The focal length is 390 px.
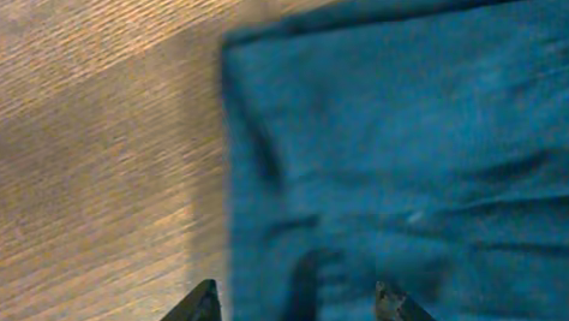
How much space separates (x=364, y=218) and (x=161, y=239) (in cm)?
9.6

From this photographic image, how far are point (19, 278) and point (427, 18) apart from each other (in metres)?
0.23

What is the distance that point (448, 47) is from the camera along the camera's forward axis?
0.17 meters

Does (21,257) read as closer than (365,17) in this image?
No

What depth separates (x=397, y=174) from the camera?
17.2cm

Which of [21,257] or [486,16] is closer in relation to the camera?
[486,16]

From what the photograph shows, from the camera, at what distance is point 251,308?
7.24 inches

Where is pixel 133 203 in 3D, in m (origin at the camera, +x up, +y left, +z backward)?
(-0.021, 0.071, -0.188)

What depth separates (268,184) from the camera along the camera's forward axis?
18.0cm

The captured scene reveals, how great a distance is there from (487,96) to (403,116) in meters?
0.04

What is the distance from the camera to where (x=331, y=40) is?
6.77 inches

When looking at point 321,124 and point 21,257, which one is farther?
point 21,257

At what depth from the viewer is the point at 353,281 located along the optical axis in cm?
17.9

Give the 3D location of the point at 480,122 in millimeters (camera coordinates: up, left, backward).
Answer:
(17, -86, -167)

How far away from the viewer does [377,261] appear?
177mm

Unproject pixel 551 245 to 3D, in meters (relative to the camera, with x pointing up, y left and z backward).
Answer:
(-0.038, -0.119, -0.168)

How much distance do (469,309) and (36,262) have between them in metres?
0.21

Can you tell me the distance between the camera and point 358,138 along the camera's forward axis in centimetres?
17.4

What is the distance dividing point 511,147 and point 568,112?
28 mm

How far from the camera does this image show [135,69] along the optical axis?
185mm

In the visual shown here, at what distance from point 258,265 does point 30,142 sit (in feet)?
0.41
